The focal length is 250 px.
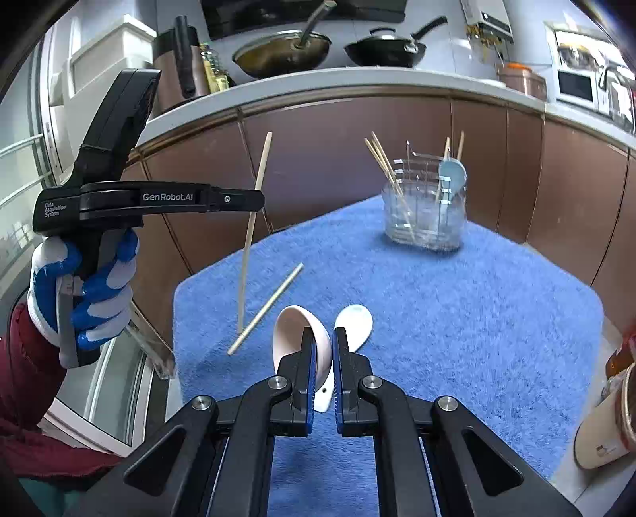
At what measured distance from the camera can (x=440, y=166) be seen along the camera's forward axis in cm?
33.3

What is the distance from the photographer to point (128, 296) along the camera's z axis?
135mm

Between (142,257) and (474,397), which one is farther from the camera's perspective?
(142,257)

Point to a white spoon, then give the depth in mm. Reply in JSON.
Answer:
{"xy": [353, 321], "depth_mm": 283}

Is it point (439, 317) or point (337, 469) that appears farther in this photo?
point (439, 317)

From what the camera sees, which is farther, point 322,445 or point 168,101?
point 168,101

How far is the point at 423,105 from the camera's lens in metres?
0.499

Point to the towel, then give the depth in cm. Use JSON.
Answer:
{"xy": [477, 310], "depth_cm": 27.4}

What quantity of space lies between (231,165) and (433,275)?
1.558 ft

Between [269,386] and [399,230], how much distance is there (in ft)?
1.251

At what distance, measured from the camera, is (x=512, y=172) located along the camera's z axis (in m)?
0.681

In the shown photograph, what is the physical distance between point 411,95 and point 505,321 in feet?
1.847

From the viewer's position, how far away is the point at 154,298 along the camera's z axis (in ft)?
2.082

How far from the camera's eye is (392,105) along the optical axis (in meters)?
0.491

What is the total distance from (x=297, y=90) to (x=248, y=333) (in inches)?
19.39

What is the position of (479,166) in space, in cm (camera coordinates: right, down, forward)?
(51.9, -34.7, 64.0)

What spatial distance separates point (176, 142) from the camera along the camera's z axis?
424 mm

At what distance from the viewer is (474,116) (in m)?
0.534

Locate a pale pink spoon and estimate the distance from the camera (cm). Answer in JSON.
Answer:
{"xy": [290, 334], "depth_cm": 14.5}

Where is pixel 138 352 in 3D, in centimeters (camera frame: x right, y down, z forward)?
(-80.9, 35.6, 79.9)
